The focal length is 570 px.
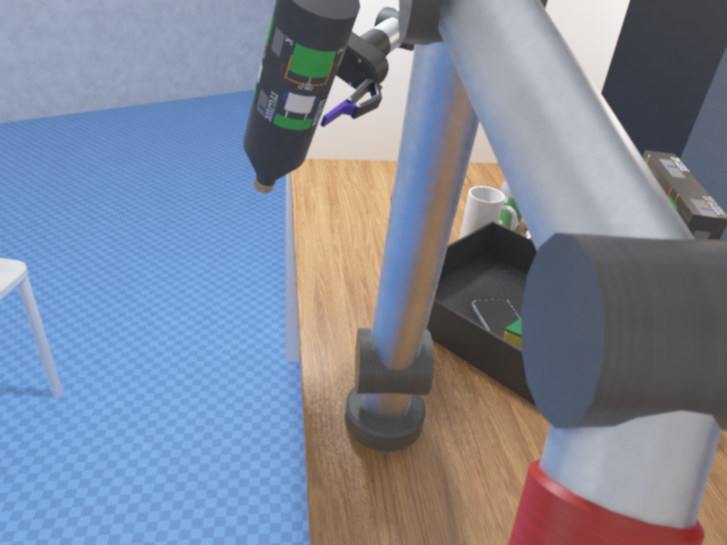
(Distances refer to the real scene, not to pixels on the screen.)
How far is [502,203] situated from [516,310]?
0.780 ft

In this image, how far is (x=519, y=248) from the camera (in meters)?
1.103

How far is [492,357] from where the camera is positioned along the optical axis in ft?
2.790

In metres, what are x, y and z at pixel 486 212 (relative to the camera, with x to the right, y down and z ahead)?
(0.244, -0.120, 1.128)

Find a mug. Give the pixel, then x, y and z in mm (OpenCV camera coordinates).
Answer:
(484, 210), at (240, -123, 1126)

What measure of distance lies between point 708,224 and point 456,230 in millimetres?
474

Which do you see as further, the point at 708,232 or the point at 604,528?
the point at 708,232

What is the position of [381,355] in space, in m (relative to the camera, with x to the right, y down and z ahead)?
(0.021, 0.098, 0.669)

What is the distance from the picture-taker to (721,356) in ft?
0.666

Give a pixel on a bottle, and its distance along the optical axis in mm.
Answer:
[294,83], 648 mm

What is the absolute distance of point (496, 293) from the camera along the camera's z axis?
3.443 ft

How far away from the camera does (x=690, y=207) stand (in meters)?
0.964

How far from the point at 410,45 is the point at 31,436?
1446 mm

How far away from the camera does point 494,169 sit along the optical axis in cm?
154.3

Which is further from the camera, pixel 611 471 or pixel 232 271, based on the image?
pixel 232 271

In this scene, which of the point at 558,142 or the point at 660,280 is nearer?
the point at 660,280

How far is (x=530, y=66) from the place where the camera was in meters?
0.301

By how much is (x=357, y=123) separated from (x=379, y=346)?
0.934 m

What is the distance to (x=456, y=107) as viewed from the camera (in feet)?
1.424
